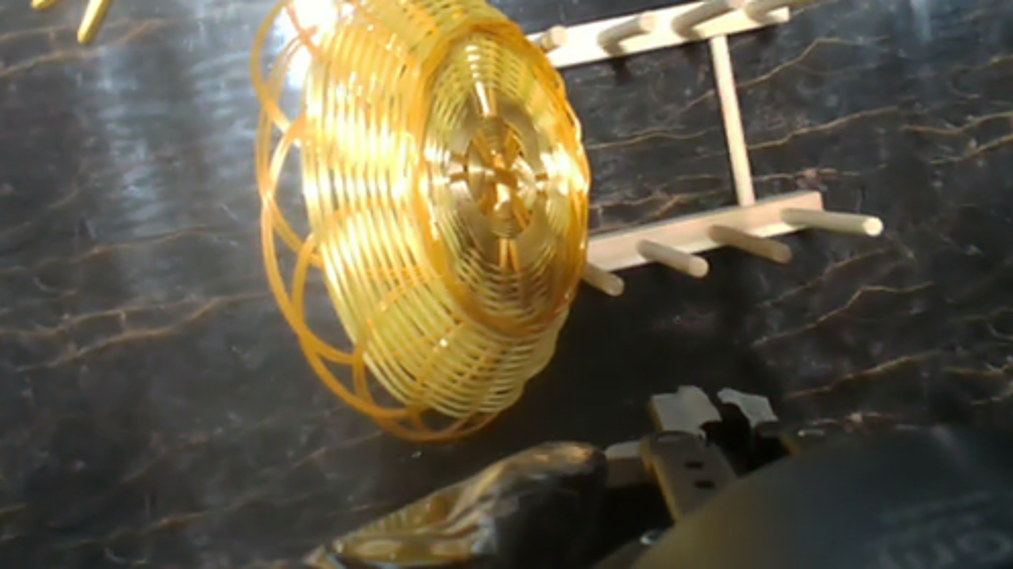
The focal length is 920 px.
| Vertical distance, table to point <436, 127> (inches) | 6 |
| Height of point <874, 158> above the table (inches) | 0 |
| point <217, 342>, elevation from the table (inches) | 0 |
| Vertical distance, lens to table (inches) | 20 |
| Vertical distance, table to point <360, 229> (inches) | 7 |
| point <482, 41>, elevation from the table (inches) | 5 |
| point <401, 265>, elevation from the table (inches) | 7 |
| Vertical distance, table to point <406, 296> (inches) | 7 |
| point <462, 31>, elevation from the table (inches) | 5 |
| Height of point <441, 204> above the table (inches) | 6 |
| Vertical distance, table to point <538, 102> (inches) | 4 |
